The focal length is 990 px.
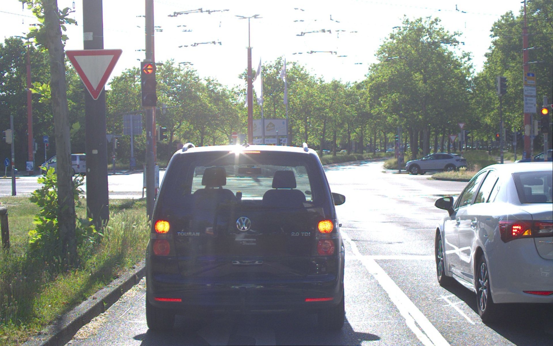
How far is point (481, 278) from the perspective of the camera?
9413 millimetres

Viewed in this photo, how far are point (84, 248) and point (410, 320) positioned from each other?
5271mm

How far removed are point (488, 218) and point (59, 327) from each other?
157 inches

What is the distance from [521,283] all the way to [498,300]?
44 cm

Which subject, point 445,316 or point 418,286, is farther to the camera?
point 418,286

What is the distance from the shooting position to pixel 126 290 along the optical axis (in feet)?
34.6

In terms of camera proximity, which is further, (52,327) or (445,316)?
(445,316)

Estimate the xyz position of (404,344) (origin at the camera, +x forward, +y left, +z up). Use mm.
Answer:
(8093, -1065, -1428)

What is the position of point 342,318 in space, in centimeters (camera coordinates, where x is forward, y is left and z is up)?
(806, -55, -121)

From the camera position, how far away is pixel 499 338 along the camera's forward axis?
839 cm

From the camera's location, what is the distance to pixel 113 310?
382 inches

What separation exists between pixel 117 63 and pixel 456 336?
7.76 meters

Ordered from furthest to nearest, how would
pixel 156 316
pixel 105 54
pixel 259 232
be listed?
pixel 105 54 > pixel 156 316 > pixel 259 232

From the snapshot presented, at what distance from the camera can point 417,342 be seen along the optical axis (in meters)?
8.13

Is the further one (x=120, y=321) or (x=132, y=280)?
(x=132, y=280)

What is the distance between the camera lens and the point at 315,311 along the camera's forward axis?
803cm

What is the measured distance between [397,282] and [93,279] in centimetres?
366

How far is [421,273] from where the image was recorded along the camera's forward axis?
43.1ft

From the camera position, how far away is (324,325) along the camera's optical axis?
875 centimetres

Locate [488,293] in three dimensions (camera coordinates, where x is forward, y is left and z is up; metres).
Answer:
(9.26, -2.00, -1.15)

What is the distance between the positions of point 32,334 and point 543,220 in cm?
424

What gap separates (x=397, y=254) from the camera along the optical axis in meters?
15.6

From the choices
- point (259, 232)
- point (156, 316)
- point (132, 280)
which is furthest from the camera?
point (132, 280)
